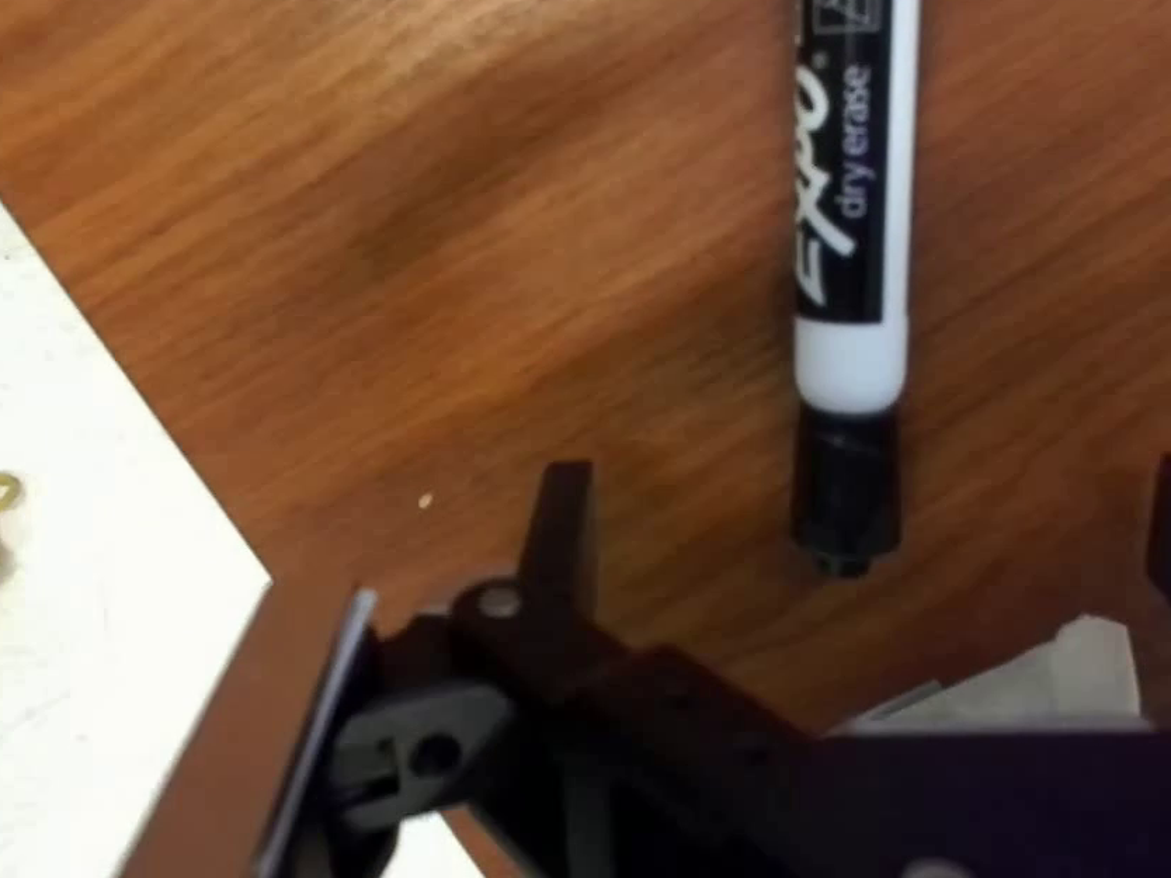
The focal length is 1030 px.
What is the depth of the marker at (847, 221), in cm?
15.0
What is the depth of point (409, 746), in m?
0.102
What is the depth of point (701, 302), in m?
0.165
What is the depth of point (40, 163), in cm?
16.7
